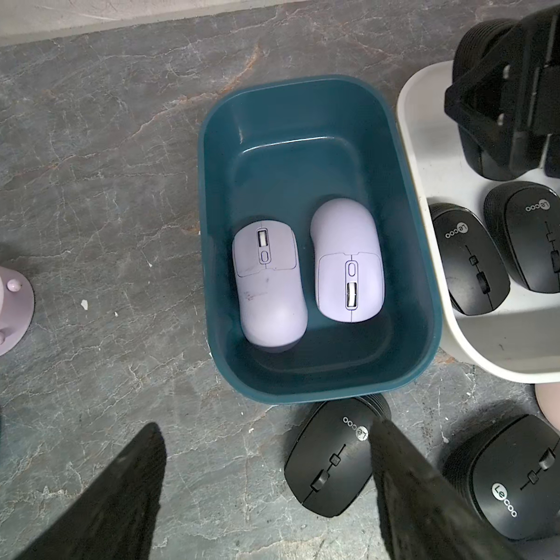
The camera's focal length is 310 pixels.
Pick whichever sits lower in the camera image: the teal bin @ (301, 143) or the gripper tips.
The gripper tips
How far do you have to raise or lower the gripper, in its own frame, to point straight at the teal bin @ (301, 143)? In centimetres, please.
4.9 centimeters up
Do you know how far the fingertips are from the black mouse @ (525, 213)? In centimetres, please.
29.2 centimeters
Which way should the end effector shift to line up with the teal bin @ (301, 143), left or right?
Right
